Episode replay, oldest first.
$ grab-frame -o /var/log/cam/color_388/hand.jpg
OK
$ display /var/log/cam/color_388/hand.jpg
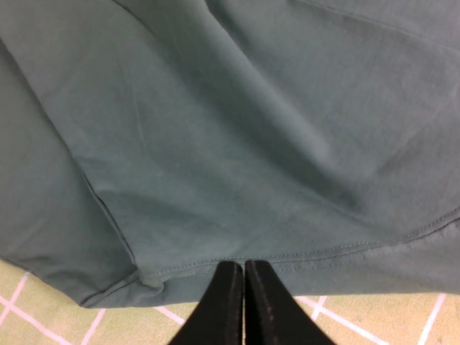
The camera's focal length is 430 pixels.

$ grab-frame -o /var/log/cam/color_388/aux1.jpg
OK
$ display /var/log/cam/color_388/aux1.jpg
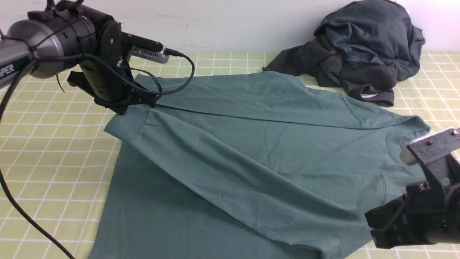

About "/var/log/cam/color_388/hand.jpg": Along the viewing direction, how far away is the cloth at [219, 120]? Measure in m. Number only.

0.244

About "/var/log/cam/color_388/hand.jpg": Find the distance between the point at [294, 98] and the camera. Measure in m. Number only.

0.241

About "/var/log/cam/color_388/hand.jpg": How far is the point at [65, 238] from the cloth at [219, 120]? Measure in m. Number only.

0.108

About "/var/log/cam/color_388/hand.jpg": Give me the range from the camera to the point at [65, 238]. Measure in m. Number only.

0.241

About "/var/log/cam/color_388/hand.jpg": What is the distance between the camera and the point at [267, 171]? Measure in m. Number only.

0.233

